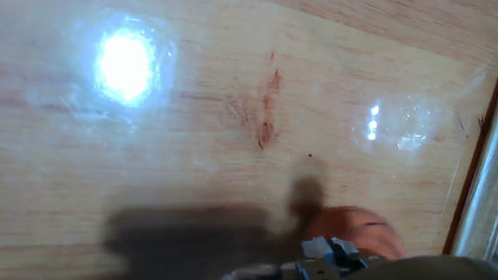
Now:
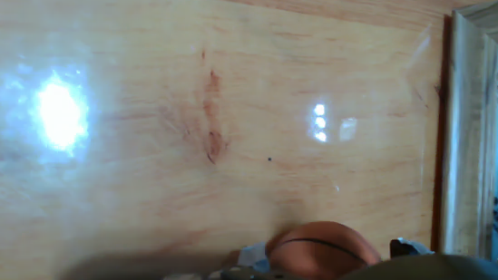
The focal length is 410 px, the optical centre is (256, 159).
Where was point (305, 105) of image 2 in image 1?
[351, 114]
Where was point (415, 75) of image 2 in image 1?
[463, 105]
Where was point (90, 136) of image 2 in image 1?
[168, 108]
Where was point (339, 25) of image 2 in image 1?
[400, 48]
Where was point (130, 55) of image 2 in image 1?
[212, 47]
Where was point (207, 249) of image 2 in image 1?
[242, 219]
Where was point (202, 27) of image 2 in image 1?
[277, 32]
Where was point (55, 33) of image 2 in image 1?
[158, 20]
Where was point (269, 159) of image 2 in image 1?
[310, 155]
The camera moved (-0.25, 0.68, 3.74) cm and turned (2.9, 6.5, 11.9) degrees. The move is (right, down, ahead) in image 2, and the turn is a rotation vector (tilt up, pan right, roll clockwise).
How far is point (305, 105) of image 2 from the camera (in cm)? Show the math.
In image 1: (351, 114)
Lens distortion: small
With the camera's turn undone = (351, 114) rotated by (-2.9, -6.5, -11.9) degrees = (294, 122)
Shift in y = 122 − 105 = 17 px
Pixels from centre = 122 − 159 = -37 px
Depth = (focal length × move down − pixels from centre × move ahead) / shift = (410 × 0.68 − (-37) × 3.74) / 17 = (278.8 − (-138.38)) / 17 = 417.18 / 17 = 24.5 cm
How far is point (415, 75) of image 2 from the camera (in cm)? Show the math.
In image 1: (463, 105)
Lens distortion: small
With the camera's turn undone = (463, 105) rotated by (-2.9, -6.5, -11.9) degrees = (394, 93)
Shift in x = 394 − 415 = -21 px
Pixels from centre = 394 − 256 = 138 px
Depth = (focal length × move right − pixels from centre × move ahead) / shift = (410 × (-0.25) − 138 × 3.74) / (-21) = (-102.5 − 516.12) / (-21) = -618.62 / (-21) = 29.5 cm
